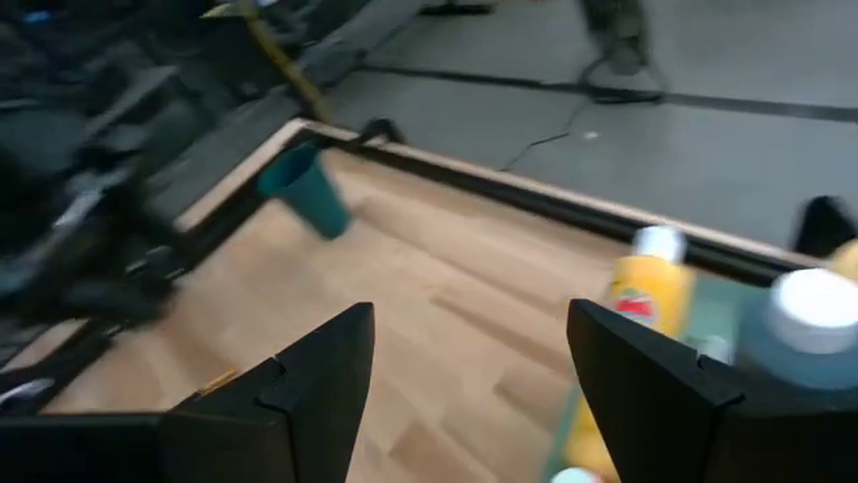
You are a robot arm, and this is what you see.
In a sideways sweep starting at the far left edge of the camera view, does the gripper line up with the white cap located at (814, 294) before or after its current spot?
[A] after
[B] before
A
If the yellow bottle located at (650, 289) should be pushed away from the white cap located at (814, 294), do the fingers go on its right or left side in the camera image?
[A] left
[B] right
B
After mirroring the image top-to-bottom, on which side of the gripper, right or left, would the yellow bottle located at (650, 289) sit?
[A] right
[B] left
A
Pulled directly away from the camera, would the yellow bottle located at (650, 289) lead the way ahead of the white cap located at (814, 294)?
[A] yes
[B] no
A
